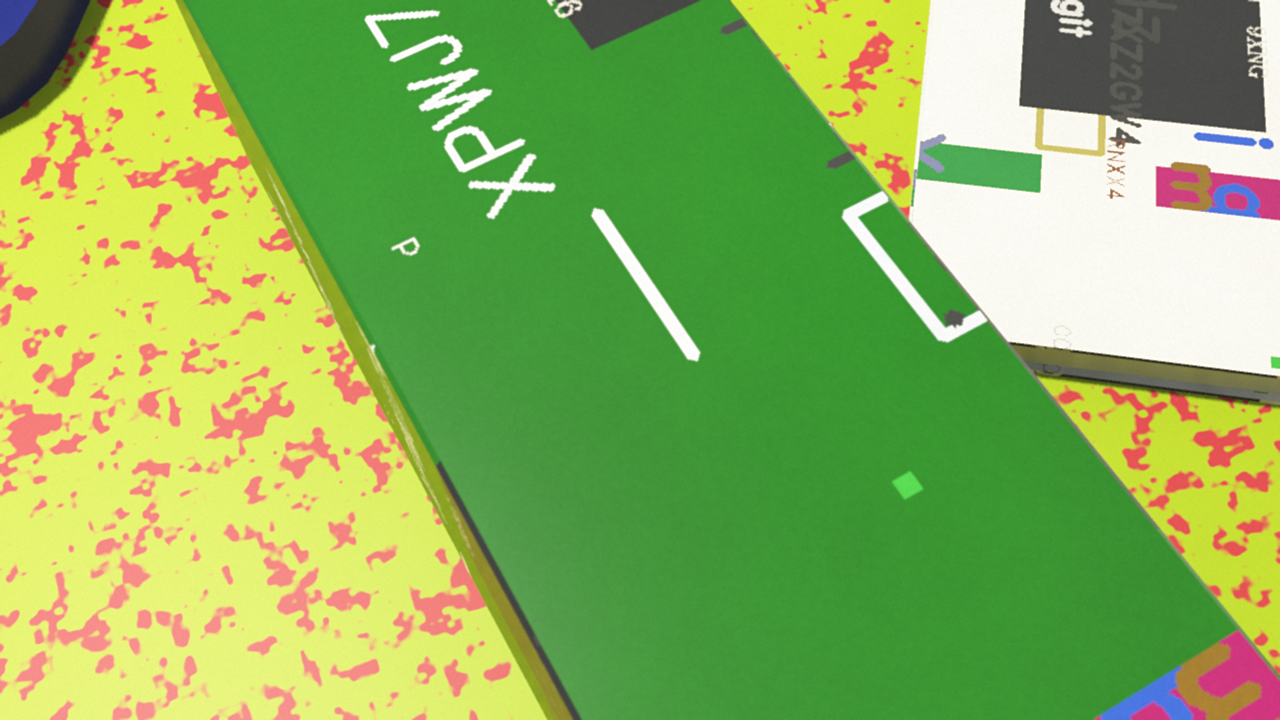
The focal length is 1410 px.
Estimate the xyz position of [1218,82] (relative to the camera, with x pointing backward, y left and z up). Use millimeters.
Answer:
(-263, -108, 52)

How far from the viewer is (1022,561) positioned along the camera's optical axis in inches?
6.24

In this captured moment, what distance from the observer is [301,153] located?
0.19 meters

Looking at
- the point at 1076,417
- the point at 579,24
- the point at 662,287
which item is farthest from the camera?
the point at 1076,417

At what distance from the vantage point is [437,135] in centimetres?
19.2

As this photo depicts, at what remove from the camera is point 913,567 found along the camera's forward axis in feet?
0.52

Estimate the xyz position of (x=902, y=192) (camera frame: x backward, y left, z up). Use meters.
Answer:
(-0.265, -0.049, 0.032)

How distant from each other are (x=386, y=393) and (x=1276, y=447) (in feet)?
0.49

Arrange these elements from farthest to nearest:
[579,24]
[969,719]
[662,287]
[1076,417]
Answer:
[1076,417]
[579,24]
[662,287]
[969,719]

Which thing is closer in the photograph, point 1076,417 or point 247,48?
point 247,48

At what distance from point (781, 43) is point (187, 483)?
0.14 meters

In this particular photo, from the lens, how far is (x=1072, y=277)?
243 mm

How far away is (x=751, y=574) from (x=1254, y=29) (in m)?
0.17

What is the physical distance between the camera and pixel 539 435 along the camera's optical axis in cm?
16.9

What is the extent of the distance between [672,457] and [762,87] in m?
0.06

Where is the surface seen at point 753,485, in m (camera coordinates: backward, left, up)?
(-0.164, -0.013, -0.015)

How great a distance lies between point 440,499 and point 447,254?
1.47 inches

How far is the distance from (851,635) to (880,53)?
0.16 metres

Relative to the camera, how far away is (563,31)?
200mm

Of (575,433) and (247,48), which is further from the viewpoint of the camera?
(247,48)

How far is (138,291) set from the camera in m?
0.26

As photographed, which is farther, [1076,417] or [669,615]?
[1076,417]

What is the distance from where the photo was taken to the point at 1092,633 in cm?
15.4
